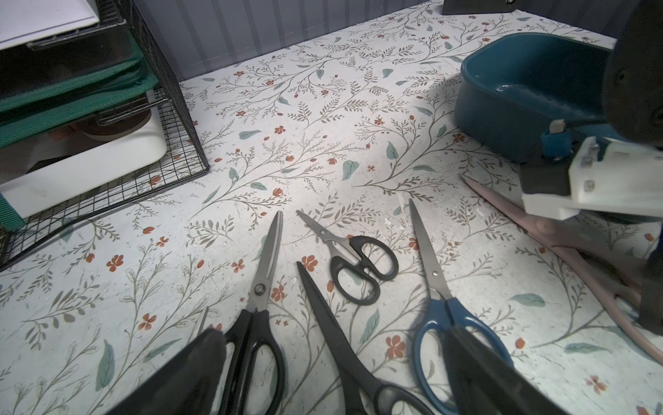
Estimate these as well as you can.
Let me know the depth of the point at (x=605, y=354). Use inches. Roughly 6.5 inches.
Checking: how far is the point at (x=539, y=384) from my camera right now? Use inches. Roughly 6.2 inches from the viewpoint.
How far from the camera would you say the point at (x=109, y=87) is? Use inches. Its depth is about 8.5 inches.
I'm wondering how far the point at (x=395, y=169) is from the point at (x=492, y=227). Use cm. It's about 11.2 centimeters.
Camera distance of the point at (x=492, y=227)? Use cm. Roughly 22.6 centimeters.
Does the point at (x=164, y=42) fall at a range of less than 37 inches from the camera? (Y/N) Y
